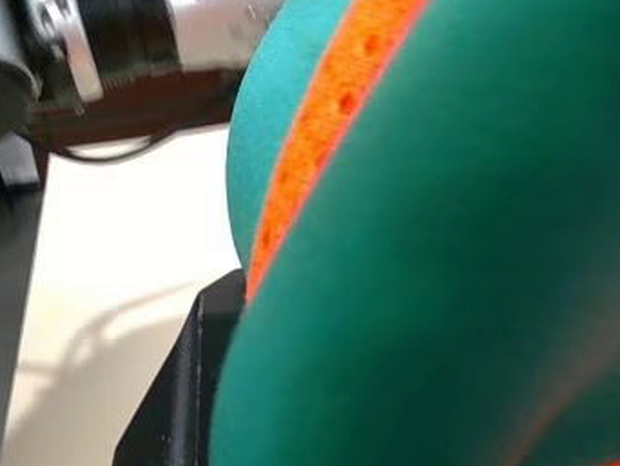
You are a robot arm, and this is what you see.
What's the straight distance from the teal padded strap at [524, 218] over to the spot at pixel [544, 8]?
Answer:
14 millimetres
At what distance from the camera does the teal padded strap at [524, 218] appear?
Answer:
51 millimetres
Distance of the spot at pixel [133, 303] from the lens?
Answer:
467 millimetres
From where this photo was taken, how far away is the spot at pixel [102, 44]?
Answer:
318 millimetres
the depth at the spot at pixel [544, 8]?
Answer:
48 millimetres
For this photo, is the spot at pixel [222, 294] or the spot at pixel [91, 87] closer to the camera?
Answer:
the spot at pixel [222, 294]
